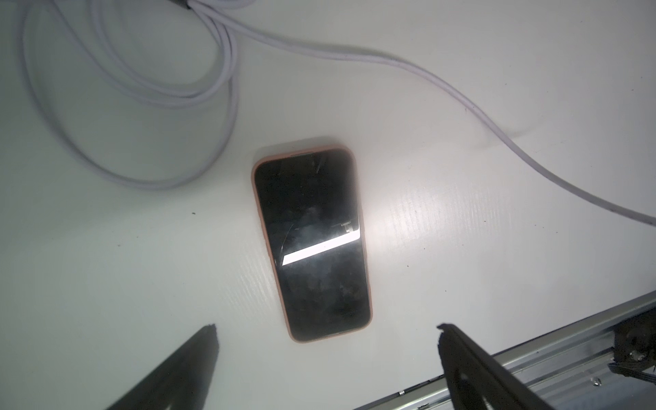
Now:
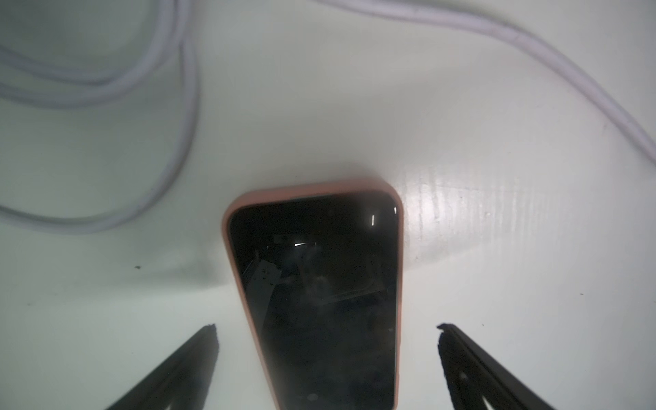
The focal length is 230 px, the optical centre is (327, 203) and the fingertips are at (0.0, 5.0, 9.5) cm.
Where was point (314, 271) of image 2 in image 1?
[308, 204]
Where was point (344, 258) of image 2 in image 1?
[326, 194]
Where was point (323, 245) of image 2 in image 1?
[312, 185]
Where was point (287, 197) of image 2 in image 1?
[289, 155]
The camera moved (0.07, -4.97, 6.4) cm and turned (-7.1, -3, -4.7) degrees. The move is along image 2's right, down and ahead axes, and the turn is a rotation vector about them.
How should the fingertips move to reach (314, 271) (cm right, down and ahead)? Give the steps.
Same point in image 1: (308, 204)
Lens distortion: small
Corrected for the turn = (308, 204) rotated by (7.1, 3, 4.7) degrees = (321, 174)
Shift in y = 174 − 271 = -97 px
Pixels from centre = 174 − 203 = -29 px
Depth = (focal length × move down − pixels from centre × move ahead) ÷ shift = (230 × (-4.97) − (-29) × 6.4) ÷ (-97) = (-1143.1 − (-185.6)) ÷ (-97) = -957.5 ÷ (-97) = 9.9 cm
Right of the camera ≈ -0.5 cm
Down from the camera ≈ 2.7 cm
Offset = (right, down, depth) − fingertips = (-0.5, 2.7, 9.9) − (0.0, 5.0, 9.5) = (-0.5, -2.3, 0.4) cm
Between the fingers? no
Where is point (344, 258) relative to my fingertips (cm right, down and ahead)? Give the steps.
Same point in image 1: (326, 194)
Lens distortion: small
Corrected for the turn = (326, 194) rotated by (7.1, 3, 4.7) degrees = (340, 166)
Shift in y = 166 − 258 = -92 px
Pixels from centre = 166 − 203 = -37 px
Depth = (focal length × move down − pixels from centre × move ahead) ÷ shift = (230 × (-4.97) − (-37) × 6.4) ÷ (-92) = (-1143.1 − (-236.8)) ÷ (-92) = -906.3 ÷ (-92) = 9.9 cm
Right of the camera ≈ 0.7 cm
Down from the camera ≈ 2.2 cm
Offset = (right, down, depth) − fingertips = (0.7, 2.2, 9.9) − (0.0, 5.0, 9.5) = (0.7, -2.8, 0.4) cm
Between the fingers? no
